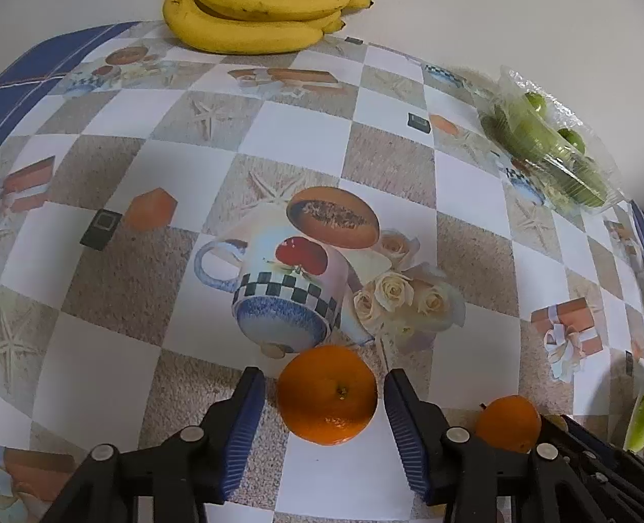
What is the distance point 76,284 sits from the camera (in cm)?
12.9

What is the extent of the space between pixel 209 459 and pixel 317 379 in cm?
4.9

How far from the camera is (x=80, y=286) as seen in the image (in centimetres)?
12.9

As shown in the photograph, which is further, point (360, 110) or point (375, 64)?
point (375, 64)

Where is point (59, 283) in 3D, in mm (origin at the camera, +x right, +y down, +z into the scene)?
(-144, 8, 126)

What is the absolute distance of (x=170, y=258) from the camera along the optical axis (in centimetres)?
14.6

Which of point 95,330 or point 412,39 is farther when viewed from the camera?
point 412,39

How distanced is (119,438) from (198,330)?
6.7cm

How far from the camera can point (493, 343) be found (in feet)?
0.530

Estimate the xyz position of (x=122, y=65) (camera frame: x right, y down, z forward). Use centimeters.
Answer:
(-19.8, -20.5, 22.2)

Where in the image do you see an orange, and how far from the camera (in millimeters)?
(326, 394), 101 millimeters

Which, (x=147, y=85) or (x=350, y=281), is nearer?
(x=350, y=281)

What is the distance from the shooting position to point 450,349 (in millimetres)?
155

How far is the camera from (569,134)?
0.910 ft

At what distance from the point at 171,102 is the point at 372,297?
0.673 ft

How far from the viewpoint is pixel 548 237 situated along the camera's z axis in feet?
0.711

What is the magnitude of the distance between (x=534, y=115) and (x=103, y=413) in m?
0.393

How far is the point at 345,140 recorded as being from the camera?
0.683 ft
